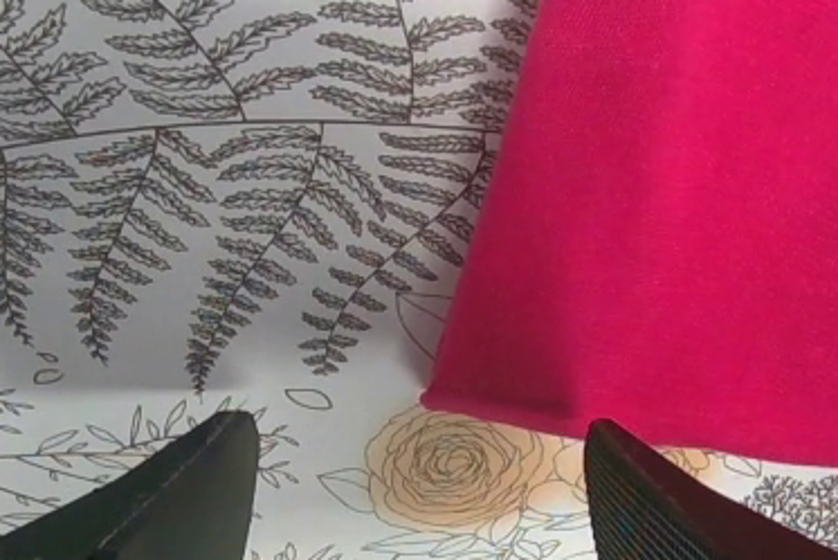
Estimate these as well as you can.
(1) How much more forward travel do the fingers need to be level with the cloth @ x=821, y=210?
Solution: That'd be 26 mm.
(2) is the cloth left of the jaws
Reply YES or NO.
Solution: NO.
